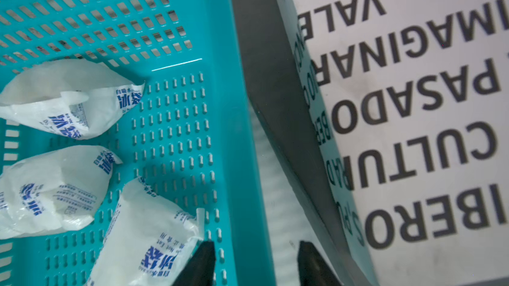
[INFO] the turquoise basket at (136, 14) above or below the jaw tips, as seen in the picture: above
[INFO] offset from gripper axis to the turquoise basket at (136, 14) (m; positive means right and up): -0.09, +0.10
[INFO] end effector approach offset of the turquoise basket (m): 0.11
